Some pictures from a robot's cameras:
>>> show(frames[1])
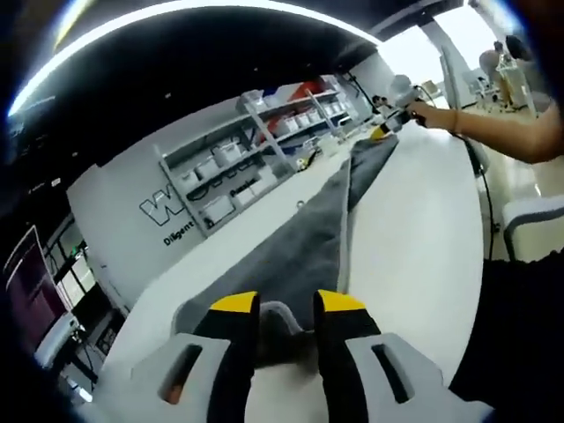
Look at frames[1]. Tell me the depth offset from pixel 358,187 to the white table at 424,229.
-0.18 m
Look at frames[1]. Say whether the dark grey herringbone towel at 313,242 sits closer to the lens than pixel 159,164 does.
Yes
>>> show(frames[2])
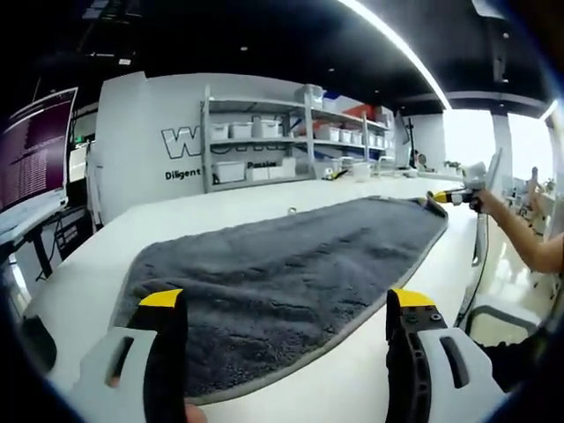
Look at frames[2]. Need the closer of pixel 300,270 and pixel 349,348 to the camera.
Pixel 349,348
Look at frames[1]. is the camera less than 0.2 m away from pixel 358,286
Yes
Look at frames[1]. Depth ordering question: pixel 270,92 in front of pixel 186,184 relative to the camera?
No
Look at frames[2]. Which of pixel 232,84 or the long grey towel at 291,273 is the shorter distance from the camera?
The long grey towel at 291,273
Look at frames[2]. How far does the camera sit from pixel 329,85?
3.25 m
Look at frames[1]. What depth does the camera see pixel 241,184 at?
2.99 m
